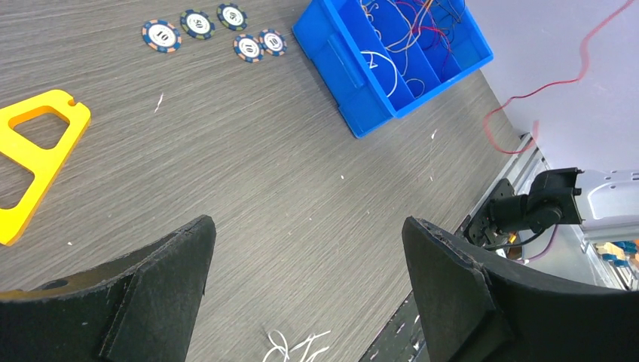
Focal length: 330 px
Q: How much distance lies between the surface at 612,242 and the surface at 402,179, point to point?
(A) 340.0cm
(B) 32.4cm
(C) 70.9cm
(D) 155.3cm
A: C
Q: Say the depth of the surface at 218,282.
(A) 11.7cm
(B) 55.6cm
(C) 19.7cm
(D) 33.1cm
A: D
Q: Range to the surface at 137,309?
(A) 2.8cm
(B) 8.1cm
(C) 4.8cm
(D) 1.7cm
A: B
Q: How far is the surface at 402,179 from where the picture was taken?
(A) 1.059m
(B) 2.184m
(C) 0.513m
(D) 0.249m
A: C
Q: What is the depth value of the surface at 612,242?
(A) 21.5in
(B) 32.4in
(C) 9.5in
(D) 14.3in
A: B
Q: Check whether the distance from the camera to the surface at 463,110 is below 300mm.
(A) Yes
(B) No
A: B
